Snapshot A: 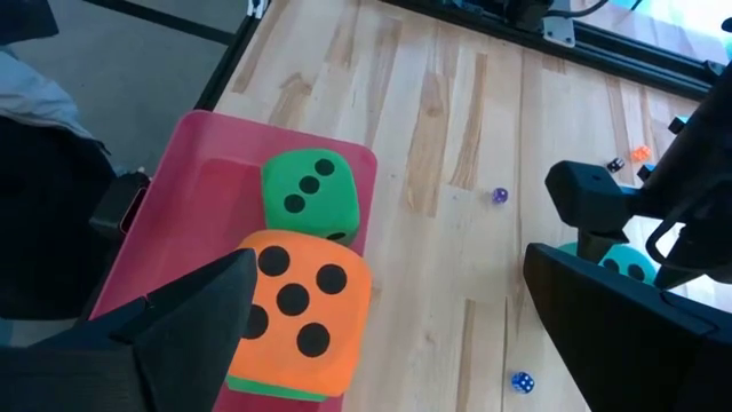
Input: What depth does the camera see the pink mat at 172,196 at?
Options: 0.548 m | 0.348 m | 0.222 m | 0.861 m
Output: 0.348 m
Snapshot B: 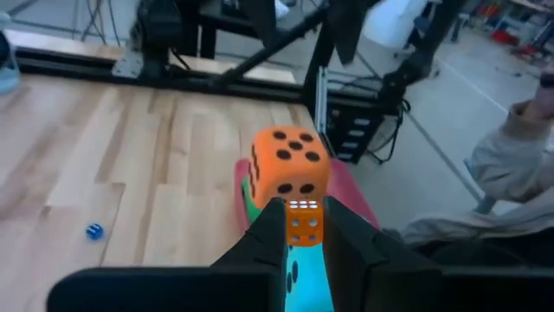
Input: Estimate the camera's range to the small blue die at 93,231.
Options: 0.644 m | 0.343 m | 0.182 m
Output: 0.343 m
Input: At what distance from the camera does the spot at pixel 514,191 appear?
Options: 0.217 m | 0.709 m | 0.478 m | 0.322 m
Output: 0.709 m
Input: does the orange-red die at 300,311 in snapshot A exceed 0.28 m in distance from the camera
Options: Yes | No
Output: No
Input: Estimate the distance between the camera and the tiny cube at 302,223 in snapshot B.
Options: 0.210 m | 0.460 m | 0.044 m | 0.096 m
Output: 0.096 m
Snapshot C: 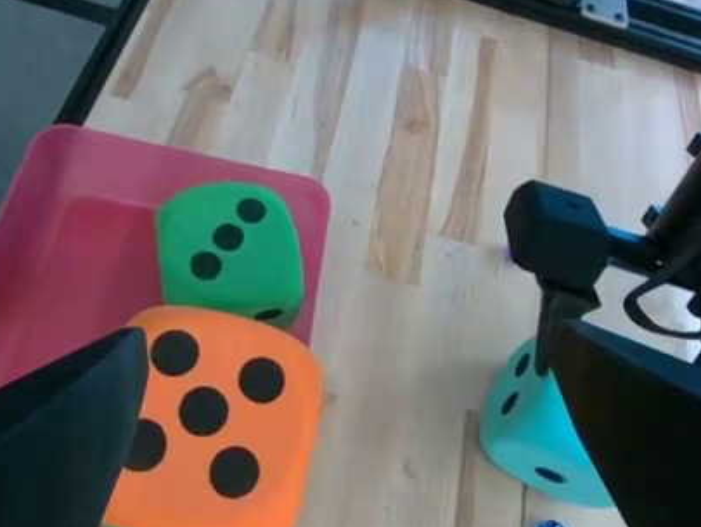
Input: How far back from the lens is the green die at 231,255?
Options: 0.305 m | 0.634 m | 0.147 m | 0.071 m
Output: 0.305 m
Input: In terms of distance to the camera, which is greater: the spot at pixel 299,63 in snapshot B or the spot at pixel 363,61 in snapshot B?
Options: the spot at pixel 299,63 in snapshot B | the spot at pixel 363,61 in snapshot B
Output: the spot at pixel 363,61 in snapshot B
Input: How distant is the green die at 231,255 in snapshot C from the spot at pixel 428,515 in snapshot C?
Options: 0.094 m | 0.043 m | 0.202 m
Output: 0.202 m
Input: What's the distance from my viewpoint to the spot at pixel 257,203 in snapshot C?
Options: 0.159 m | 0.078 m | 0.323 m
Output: 0.323 m
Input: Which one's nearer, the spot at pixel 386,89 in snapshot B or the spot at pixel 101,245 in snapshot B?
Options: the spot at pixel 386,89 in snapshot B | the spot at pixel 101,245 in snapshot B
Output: the spot at pixel 101,245 in snapshot B
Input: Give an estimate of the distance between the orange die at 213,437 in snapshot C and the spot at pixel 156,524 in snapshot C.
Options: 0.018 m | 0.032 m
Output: 0.032 m
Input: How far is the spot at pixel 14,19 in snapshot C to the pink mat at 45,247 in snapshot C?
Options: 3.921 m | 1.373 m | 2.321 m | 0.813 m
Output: 1.373 m
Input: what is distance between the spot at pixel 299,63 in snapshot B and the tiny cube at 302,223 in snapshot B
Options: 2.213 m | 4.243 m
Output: 2.213 m
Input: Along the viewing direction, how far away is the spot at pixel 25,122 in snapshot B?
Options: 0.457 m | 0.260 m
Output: 0.457 m
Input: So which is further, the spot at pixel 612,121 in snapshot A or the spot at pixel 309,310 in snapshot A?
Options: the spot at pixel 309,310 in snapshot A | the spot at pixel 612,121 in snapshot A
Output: the spot at pixel 612,121 in snapshot A
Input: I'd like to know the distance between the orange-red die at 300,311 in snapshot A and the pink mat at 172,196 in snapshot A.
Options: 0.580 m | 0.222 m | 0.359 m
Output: 0.222 m
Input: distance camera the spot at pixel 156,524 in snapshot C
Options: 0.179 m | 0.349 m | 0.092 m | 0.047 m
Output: 0.179 m
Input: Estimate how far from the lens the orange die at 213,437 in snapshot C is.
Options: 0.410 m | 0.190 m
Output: 0.190 m
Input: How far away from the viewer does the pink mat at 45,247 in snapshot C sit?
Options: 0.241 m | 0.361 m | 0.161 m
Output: 0.361 m
